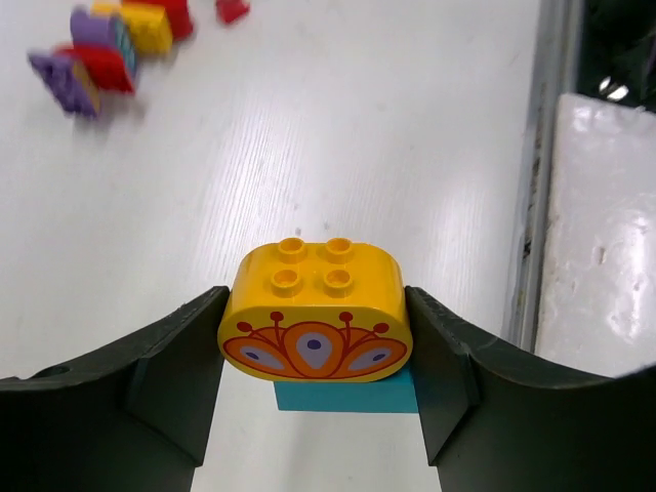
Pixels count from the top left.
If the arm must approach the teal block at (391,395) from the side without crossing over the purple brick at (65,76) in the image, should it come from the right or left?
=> Right
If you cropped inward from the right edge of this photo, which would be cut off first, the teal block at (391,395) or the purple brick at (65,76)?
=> The teal block
